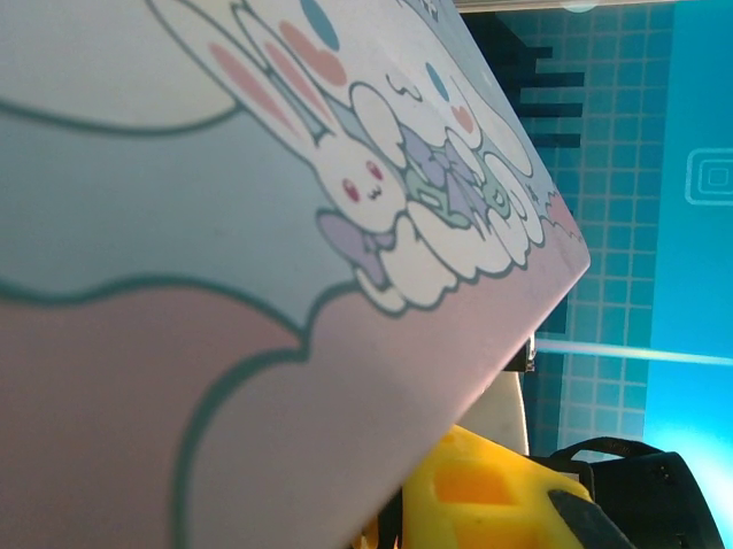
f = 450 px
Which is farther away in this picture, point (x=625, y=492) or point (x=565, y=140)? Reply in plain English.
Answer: In terms of distance to the camera, between point (x=625, y=492) and point (x=565, y=140) the larger belongs to point (x=565, y=140).
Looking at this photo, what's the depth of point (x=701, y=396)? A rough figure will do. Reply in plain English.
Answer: The distance between the lens and point (x=701, y=396) is 0.59 meters.
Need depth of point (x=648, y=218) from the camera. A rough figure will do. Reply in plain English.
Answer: The range from the camera to point (x=648, y=218) is 0.61 meters.
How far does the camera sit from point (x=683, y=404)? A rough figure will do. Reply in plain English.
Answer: Point (x=683, y=404) is at a depth of 0.60 meters.
